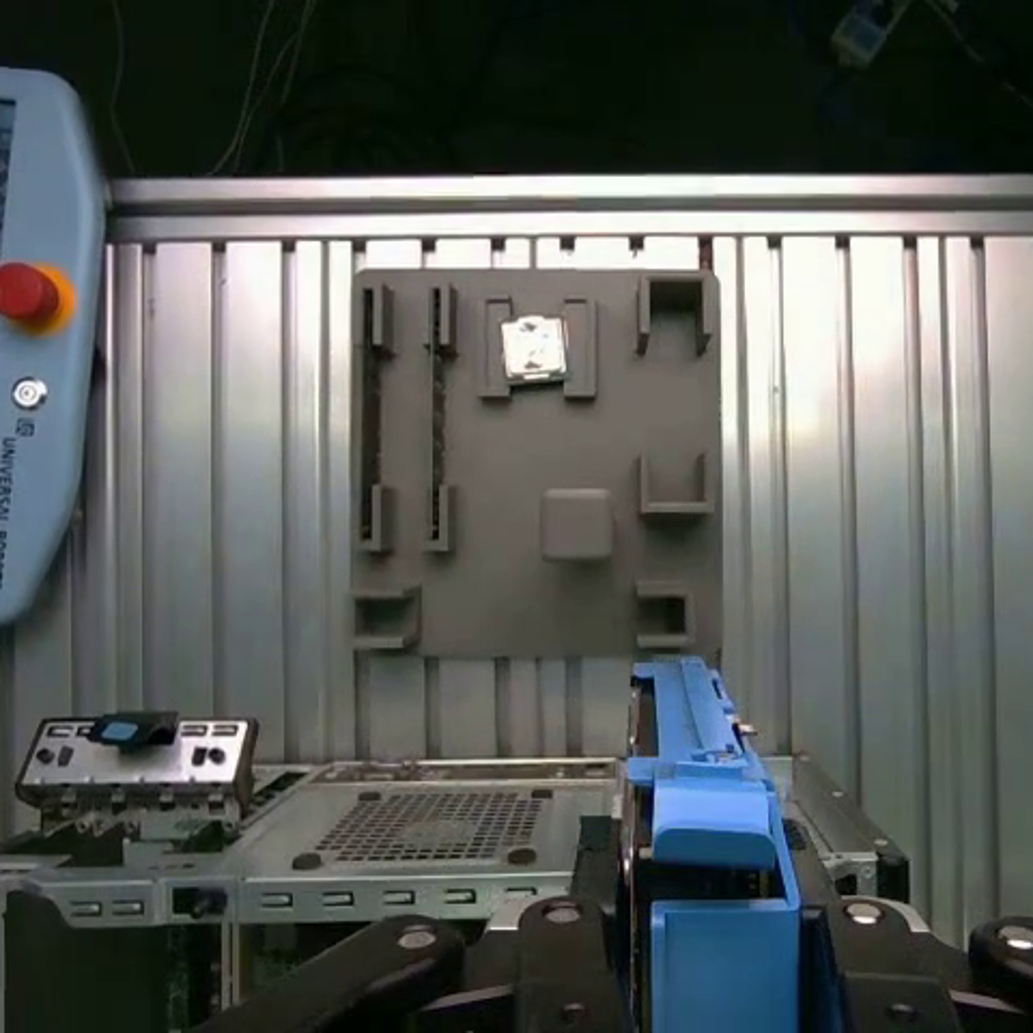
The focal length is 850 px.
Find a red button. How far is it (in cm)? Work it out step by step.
Position in the image: (22, 291)
Edges: (23, 263), (23, 321)
Span in the image = 321 − 263 = 58 px
Real span ≈ 3.0 cm
Depth = focal length × real span / span in the image = 850 × 3.0 / 58 = 44.0 cm
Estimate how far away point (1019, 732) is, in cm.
49.2
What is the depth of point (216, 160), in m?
1.326
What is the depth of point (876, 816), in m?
0.487
